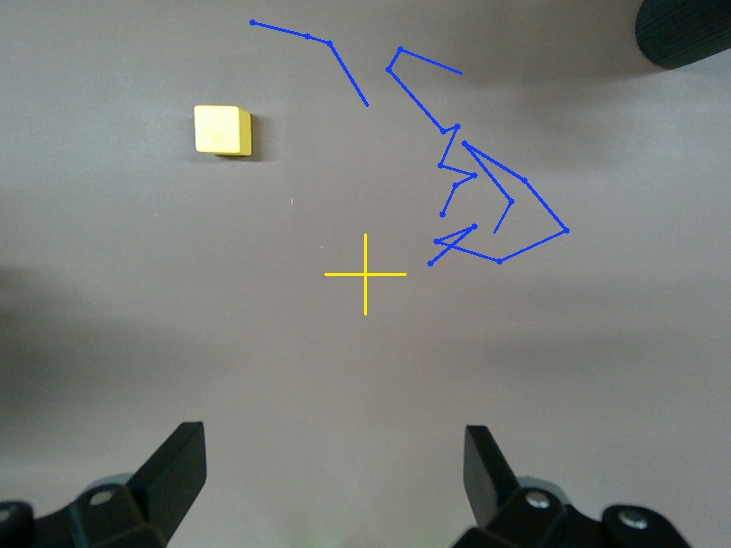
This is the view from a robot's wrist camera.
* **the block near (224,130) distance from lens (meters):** 0.486
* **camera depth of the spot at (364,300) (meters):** 0.569
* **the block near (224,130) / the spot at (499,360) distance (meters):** 0.439
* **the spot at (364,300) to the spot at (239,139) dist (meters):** 0.244
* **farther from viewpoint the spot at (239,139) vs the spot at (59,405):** spot at (59,405)
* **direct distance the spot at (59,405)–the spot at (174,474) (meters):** 0.619
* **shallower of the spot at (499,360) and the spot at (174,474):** spot at (174,474)
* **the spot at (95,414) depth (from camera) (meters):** 0.608
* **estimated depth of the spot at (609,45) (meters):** 0.507
